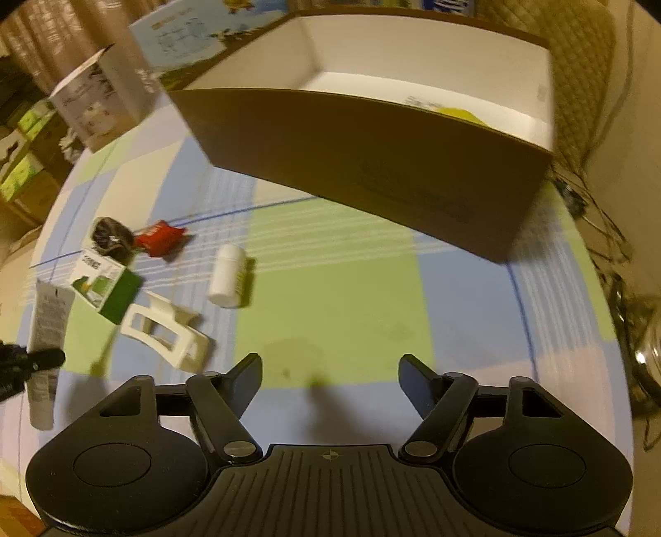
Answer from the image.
- i need the depth for the spot at pixel <325, 288>
(Unit: mm) Number only.
= 243
- Which one's further back, the spot at pixel <272, 361> or the spot at pixel <339, 89>?
= spot at pixel <339, 89>
- Could you check which is nearer to the camera, the spot at pixel <98, 330> or the spot at pixel <181, 352>?
= spot at pixel <181, 352>
- which is nearer, the spot at pixel <233, 91> or the spot at pixel <202, 83>
= spot at pixel <233, 91>
